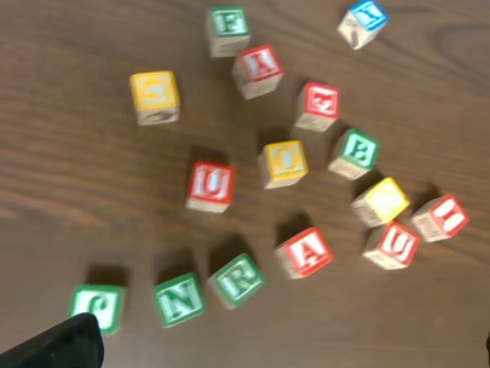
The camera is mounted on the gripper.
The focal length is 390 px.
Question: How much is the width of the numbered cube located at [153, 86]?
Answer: Roughly 33 millimetres.

